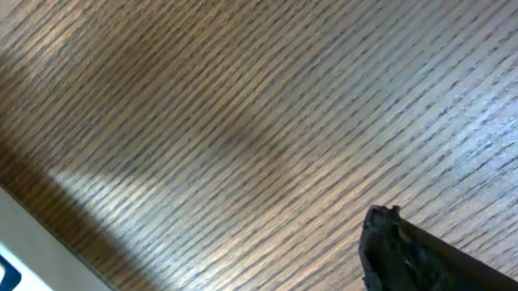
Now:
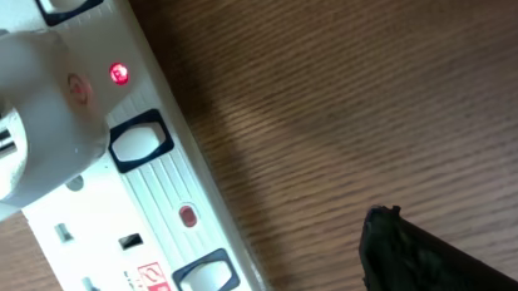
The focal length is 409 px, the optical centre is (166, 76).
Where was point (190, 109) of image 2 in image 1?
[43, 208]
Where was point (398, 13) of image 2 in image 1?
[233, 22]
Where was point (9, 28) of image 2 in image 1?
out of view
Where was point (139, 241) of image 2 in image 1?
out of view
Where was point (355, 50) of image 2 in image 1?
[202, 80]
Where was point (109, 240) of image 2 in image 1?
out of view
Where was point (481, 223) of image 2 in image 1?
hidden
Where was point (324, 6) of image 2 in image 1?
[147, 41]
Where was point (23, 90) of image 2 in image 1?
out of view
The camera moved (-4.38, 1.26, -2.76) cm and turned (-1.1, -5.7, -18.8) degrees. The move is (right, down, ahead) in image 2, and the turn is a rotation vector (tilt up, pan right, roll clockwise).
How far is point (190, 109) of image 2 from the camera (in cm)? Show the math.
Match in image 1: (43, 208)
Lens distortion: small
Without the rotation = (43, 208) rotated by (1.1, 5.7, 18.8) degrees = (53, 157)
Disparity in x = 53 - 190 = -137 px
Pixels from centre = 53 - 166 = -113 px
Depth = (focal length · move right - pixels from centre · move ahead) / disparity = (409 · (-4.38) - (-113) · (-2.76)) / (-137) = (-1791.42 - 311.88) / (-137) = -2103.3 / (-137) = 15.4 cm
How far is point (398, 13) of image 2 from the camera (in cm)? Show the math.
Match in image 1: (233, 22)
Lens distortion: small
Without the rotation = (233, 22) rotated by (1.1, 5.7, 18.8) degrees = (291, 45)
Disparity in x = 291 - 398 = -107 px
Pixels from centre = 291 - 166 = 125 px
Depth = (focal length · move right - pixels from centre · move ahead) / disparity = (409 · (-4.38) - 125 · (-2.76)) / (-107) = (-1791.42 - (-345)) / (-107) = -1446.42 / (-107) = 13.5 cm
